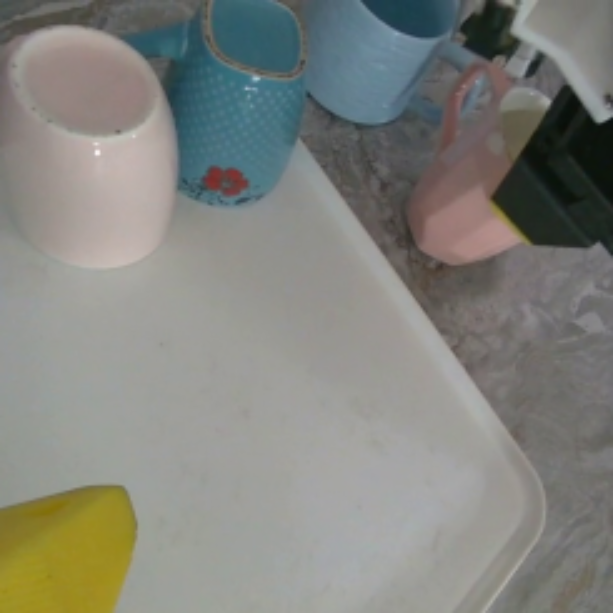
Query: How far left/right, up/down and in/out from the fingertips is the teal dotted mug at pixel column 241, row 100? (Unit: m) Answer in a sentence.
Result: Shift 0.074 m to the left, 0.059 m up and 0.202 m forward.
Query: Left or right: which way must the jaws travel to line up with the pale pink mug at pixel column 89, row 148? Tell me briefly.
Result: Confirmed: left.
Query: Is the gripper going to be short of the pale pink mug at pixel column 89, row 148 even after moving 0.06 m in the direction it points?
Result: Yes.
